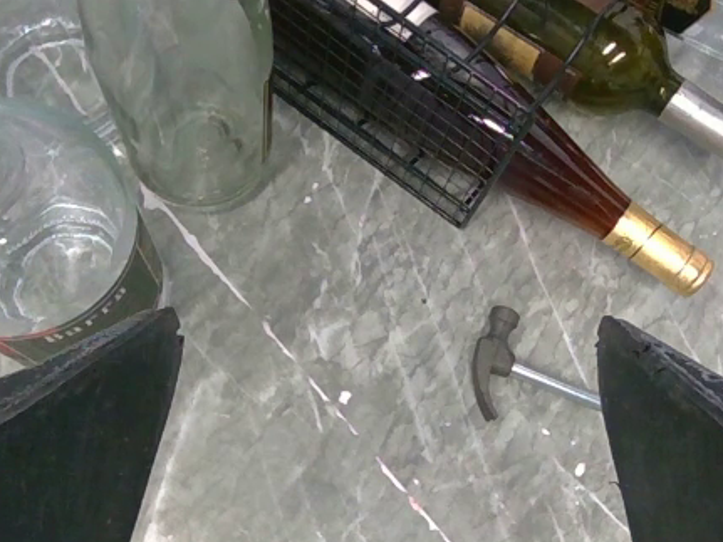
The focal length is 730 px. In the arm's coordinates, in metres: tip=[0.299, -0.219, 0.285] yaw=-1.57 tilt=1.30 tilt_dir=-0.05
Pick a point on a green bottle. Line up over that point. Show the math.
Green bottle: pixel (618, 78)
Going straight down, the gripper lands at: (316, 473)
Gap right in the image: about 0.164 m
Gap up in the image: about 0.229 m
Image right, in the arm's axes = (cos(yaw), sin(yaw)) = (cos(-1.57), sin(-1.57)) = (0.001, -1.000)
Image up, in the arm's axes = (-sin(yaw), cos(yaw)) = (1.000, 0.001)
Move = gap right * image right + gap up * image up = 0.164 * (0.001, -1.000) + 0.229 * (1.000, 0.001) = (0.229, -0.164) m
Target = tip + move = (0.299, -0.219) + (0.229, -0.164) = (0.528, -0.383) m
Length of the move = sqrt(0.229^2 + (-0.164)^2) = 0.282 m
Lined up before the move (within 0.02 m)? 0.282 >= 0.02, so no
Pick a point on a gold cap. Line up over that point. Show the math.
Gold cap: pixel (646, 242)
Going straight down, the gripper lands at: (316, 473)
Gap right in the image: about 0.179 m
Gap up in the image: about 0.128 m
Image right, in the arm's axes = (cos(yaw), sin(yaw)) = (cos(-1.57), sin(-1.57)) = (0.001, -1.000)
Image up, in the arm's axes = (-sin(yaw), cos(yaw)) = (1.000, 0.001)
Move = gap right * image right + gap up * image up = 0.179 * (0.001, -1.000) + 0.128 * (1.000, 0.001) = (0.128, -0.179) m
Target = tip + move = (0.299, -0.219) + (0.128, -0.179) = (0.427, -0.398) m
Length of the move = sqrt(0.128^2 + (-0.179)^2) = 0.220 m
Lined up before the move (within 0.02 m)? 0.220 >= 0.02, so no
